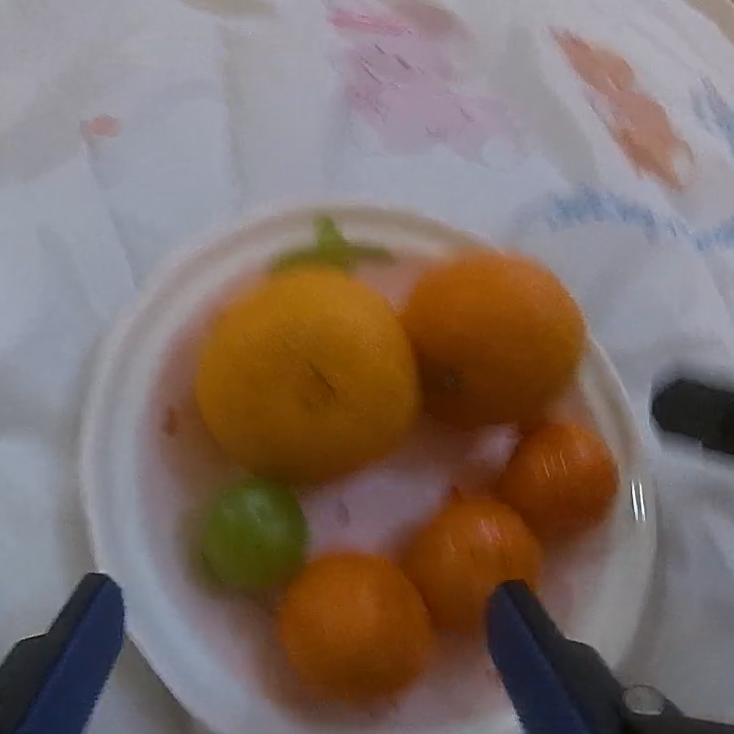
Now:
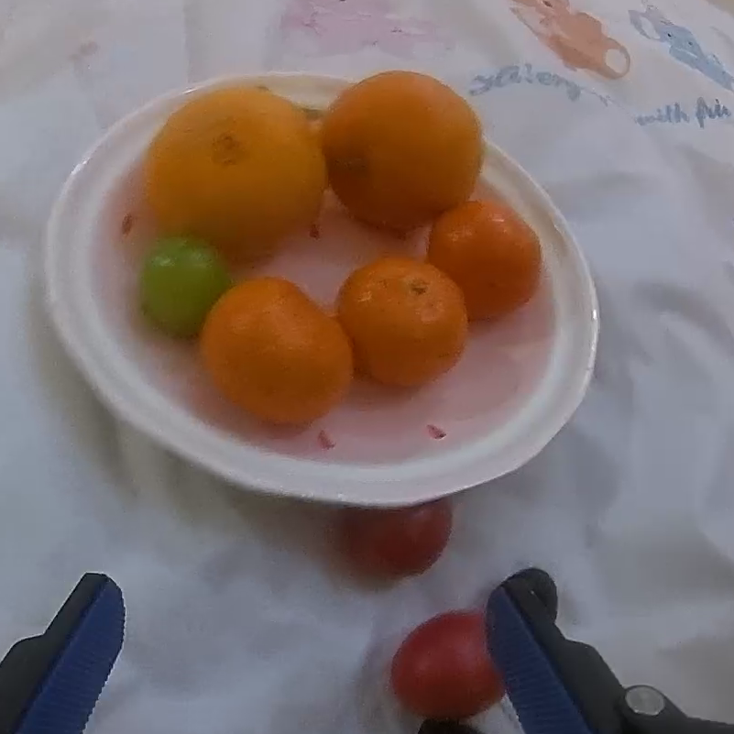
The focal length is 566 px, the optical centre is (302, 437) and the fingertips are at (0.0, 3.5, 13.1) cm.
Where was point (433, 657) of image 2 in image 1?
out of view
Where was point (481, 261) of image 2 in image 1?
[561, 498]
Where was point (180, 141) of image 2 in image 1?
[253, 361]
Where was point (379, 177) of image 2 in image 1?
[472, 401]
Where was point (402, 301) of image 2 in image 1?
[484, 571]
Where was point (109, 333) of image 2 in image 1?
[161, 581]
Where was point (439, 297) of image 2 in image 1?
[518, 554]
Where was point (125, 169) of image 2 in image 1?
[170, 341]
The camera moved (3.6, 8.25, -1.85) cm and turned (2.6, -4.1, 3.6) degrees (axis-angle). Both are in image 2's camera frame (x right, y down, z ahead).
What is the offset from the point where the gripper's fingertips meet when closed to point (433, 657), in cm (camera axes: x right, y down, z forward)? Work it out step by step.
Same point in image 1: out of view, so can't triangulate
Estimated depth ≈ 13.9 cm
Right of the camera ≈ 3.5 cm
Down from the camera ≈ 5.8 cm
From the fingertips = (right, down, depth) - fingertips = (3.5, 5.8, 13.9) - (0.0, 3.5, 13.1) = (3.5, 2.3, 0.8) cm
Between the fingers? no
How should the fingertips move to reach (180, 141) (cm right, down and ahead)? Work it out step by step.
Same point in image 1: (253, 361)
Lens distortion: too large to triangulate
Estimated depth ≈ 16.1 cm
Right of the camera ≈ -3.9 cm
Down from the camera ≈ -9.5 cm
From the fingertips = (right, down, depth) - fingertips = (-3.9, -9.5, 16.1) - (0.0, 3.5, 13.1) = (-3.9, -13.0, 3.0) cm
Between the fingers? no
